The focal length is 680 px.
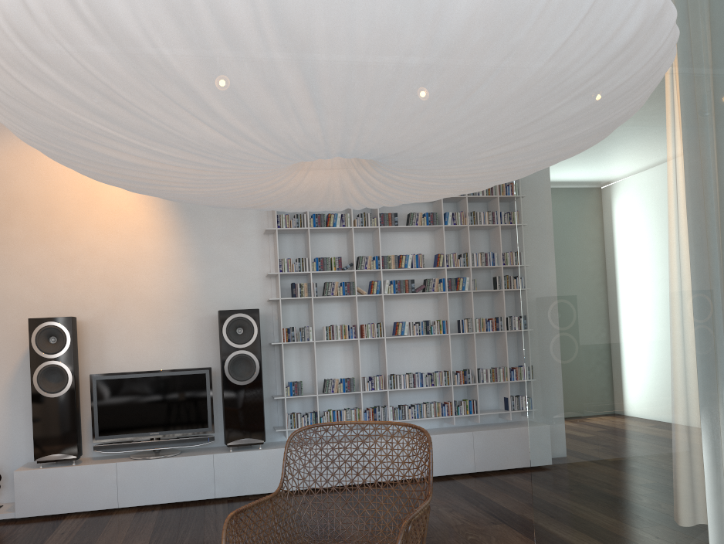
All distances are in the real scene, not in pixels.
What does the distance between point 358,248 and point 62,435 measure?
8.30ft

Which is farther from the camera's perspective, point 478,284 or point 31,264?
point 478,284

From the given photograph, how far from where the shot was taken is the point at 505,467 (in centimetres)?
511

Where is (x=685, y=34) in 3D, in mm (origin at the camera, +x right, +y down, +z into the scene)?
(987, -722, 2149)

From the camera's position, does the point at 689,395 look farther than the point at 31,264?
No

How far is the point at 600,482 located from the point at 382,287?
278cm

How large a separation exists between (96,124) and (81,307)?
4.02m

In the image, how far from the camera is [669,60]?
1382 millimetres

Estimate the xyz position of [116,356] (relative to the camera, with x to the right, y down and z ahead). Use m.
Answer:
(-1.79, 0.62, 4.94)

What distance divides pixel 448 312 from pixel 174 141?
13.7ft

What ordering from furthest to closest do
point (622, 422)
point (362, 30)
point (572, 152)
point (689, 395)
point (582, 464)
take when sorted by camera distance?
point (582, 464), point (622, 422), point (689, 395), point (572, 152), point (362, 30)

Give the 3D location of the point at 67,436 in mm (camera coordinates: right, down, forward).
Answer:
(-1977, 1100, 4507)

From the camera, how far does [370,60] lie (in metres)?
1.04

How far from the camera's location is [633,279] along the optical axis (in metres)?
2.40

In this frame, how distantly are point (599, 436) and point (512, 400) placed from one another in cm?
276

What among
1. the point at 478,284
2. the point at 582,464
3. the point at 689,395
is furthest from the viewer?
the point at 478,284

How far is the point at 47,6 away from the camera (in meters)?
1.02

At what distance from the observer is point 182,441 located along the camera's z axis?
4792mm

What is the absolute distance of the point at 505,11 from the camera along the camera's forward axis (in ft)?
3.33

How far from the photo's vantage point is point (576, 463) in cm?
279

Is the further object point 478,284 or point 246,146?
point 478,284

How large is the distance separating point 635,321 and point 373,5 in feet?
5.89

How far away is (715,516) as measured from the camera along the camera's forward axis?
6.58 feet
